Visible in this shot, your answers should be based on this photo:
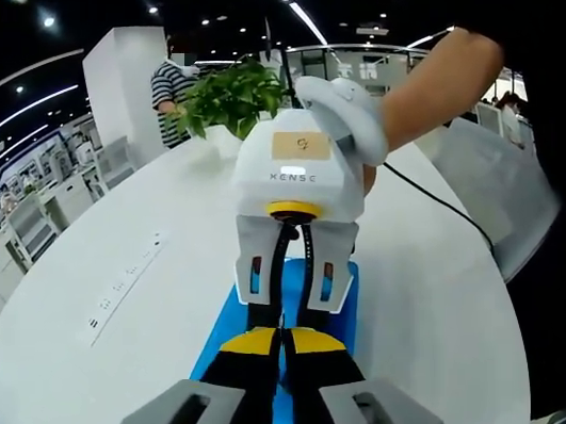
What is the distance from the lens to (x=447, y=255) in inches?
10.26

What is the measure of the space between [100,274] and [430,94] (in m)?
0.571

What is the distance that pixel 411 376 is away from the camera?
0.472 ft

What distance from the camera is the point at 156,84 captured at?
3.742 ft

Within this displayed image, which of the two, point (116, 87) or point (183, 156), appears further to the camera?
point (116, 87)

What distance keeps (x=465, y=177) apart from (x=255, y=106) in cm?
59.3

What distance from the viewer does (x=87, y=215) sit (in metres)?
0.596

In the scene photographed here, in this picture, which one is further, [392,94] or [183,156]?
[183,156]

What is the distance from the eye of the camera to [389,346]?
178mm

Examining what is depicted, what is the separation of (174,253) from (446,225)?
1.556ft

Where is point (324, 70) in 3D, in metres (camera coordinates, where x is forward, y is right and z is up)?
(4.977, 1.081, 3.701)

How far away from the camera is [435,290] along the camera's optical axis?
0.219 m

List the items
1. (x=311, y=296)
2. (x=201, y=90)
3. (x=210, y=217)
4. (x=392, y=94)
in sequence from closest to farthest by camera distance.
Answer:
1. (x=311, y=296)
2. (x=392, y=94)
3. (x=210, y=217)
4. (x=201, y=90)

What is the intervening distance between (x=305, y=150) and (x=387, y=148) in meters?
0.042

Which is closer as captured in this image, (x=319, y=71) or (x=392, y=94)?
(x=392, y=94)

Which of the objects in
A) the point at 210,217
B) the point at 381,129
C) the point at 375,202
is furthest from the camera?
the point at 210,217

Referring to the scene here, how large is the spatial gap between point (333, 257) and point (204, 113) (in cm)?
62.4

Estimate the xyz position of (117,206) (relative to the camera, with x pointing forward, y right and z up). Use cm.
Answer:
(59.5, -54.2, 2.9)

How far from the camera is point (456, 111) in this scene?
0.154m

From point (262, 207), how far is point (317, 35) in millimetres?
6020

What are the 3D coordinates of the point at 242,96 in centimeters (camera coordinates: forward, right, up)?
(55.4, -10.9, 31.9)

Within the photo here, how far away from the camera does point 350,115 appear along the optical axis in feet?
0.307

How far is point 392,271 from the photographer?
10.27 inches
